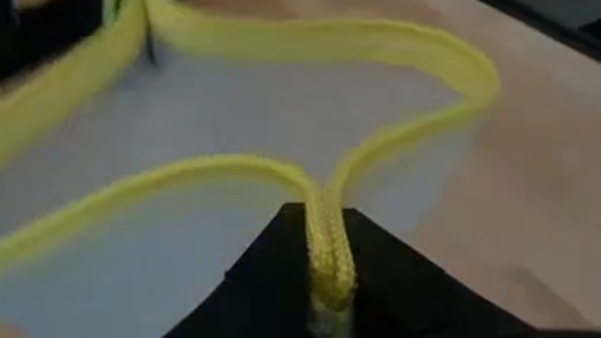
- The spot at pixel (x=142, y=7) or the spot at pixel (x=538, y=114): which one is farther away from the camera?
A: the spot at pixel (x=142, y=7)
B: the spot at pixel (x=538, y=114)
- B
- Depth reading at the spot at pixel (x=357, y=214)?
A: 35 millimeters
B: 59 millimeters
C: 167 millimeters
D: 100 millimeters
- D
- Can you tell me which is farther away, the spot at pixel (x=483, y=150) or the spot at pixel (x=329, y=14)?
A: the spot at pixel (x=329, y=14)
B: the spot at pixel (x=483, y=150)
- A
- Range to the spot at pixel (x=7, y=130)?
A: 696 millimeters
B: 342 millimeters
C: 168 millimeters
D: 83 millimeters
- C
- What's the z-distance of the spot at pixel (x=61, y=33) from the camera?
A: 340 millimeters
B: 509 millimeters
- B
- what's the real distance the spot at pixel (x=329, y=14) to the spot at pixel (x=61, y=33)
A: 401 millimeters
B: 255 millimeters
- B
